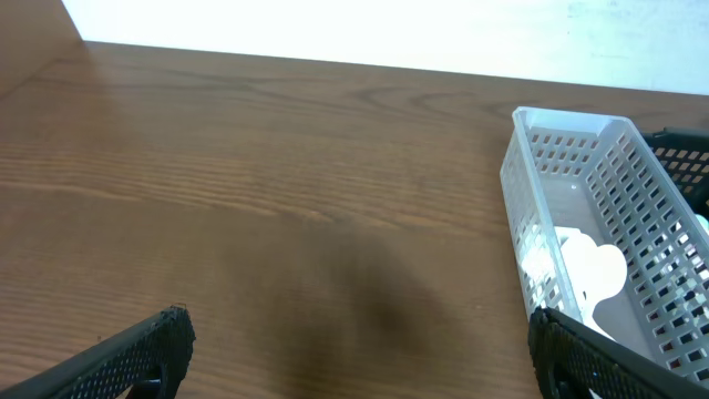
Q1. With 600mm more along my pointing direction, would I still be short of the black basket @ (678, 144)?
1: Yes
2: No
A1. 2

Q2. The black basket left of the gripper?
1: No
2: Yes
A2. 1

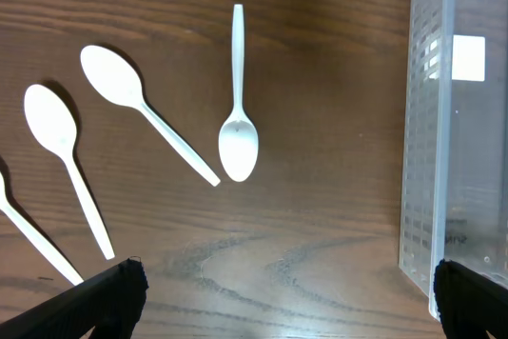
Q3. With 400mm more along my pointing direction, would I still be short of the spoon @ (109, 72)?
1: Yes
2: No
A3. 2

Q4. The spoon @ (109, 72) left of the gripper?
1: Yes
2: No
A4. 1

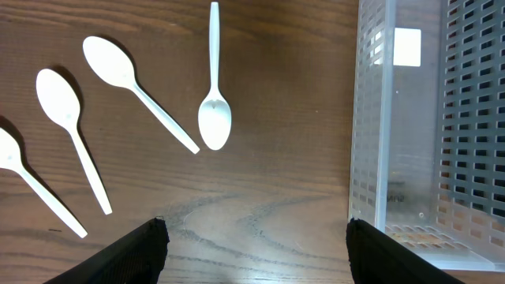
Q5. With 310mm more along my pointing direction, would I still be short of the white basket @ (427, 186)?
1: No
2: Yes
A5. 1

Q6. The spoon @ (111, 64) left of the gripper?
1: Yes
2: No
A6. 1

